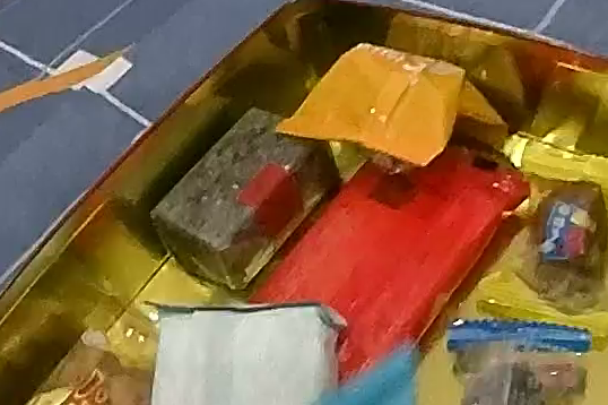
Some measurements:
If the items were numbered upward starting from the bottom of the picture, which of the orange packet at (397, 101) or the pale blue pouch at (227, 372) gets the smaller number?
the pale blue pouch

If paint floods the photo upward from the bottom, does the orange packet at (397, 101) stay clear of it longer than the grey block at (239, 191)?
yes

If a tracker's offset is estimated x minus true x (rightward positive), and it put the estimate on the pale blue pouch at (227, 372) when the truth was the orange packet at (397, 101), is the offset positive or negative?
negative

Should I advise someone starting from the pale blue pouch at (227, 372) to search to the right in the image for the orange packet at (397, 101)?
yes

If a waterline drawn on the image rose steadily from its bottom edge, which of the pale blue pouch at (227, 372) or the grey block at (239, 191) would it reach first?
the pale blue pouch

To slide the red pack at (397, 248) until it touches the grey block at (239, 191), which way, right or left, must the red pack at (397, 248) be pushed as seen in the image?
left

